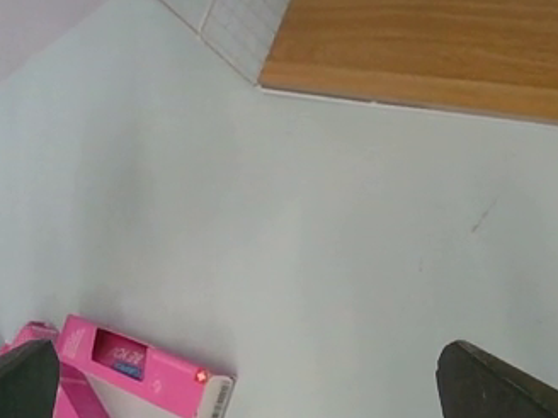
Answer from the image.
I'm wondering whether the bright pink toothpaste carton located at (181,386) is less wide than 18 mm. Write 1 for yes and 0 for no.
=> 0
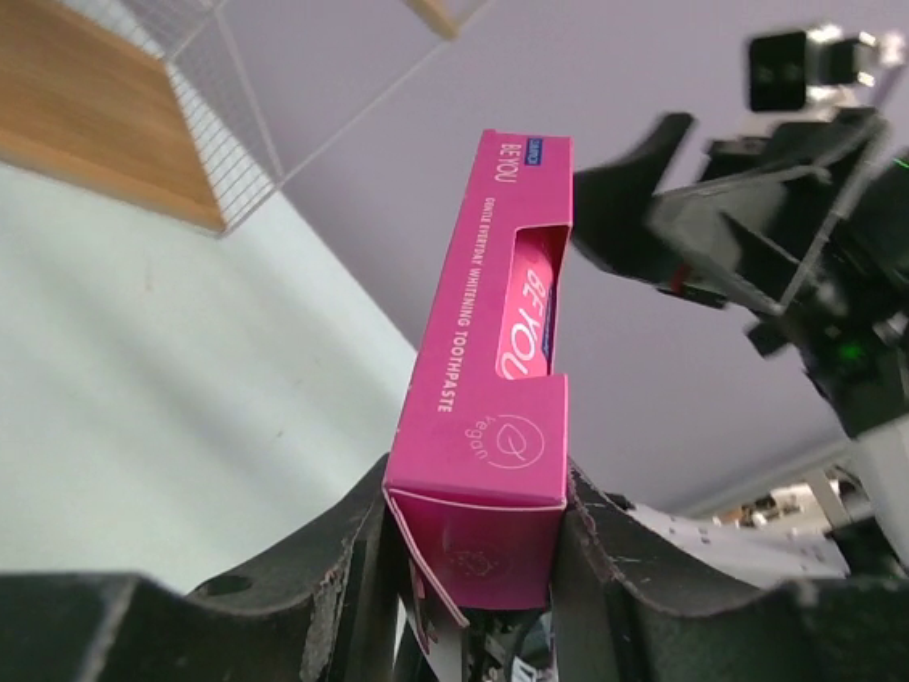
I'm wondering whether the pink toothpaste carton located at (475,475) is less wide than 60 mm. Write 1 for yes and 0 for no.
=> 1
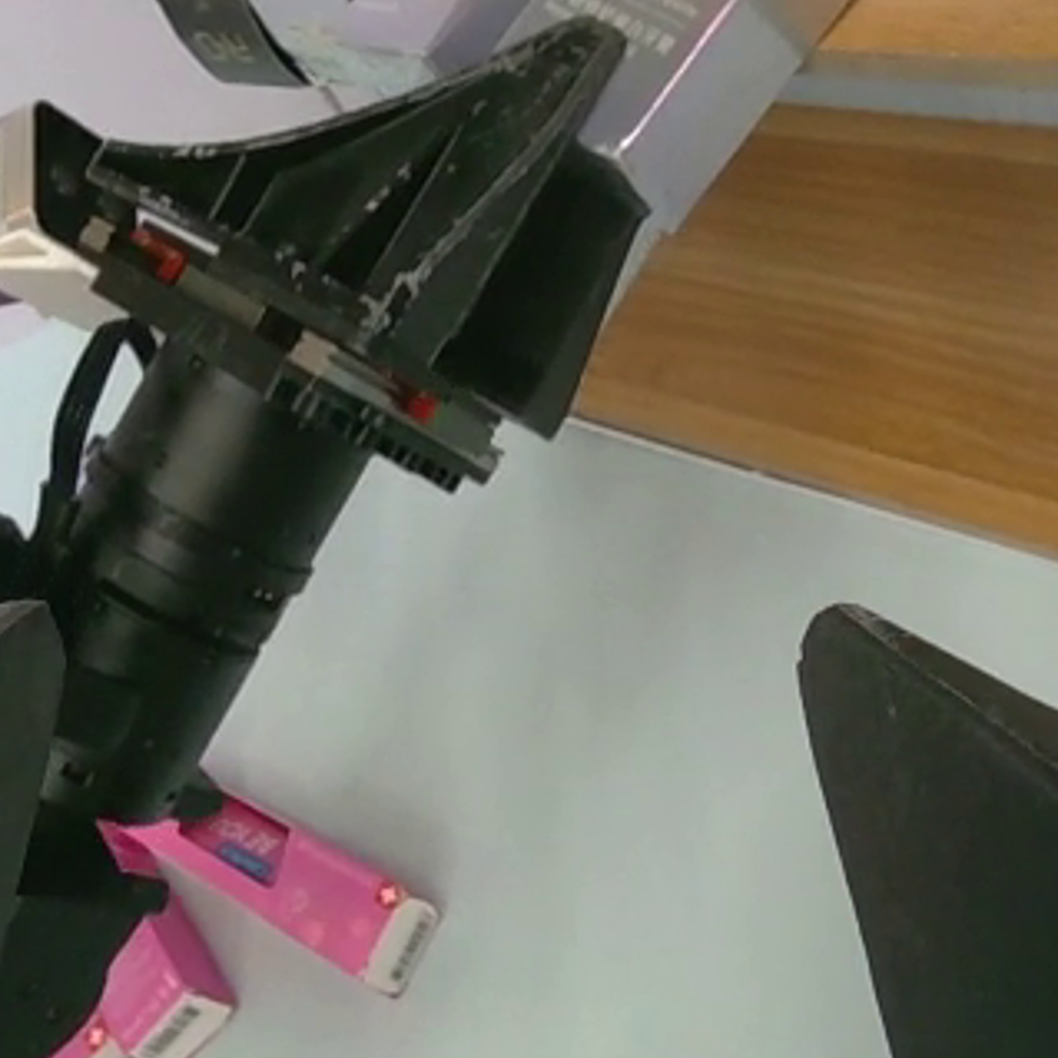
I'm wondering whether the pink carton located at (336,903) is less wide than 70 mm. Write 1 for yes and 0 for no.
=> 1
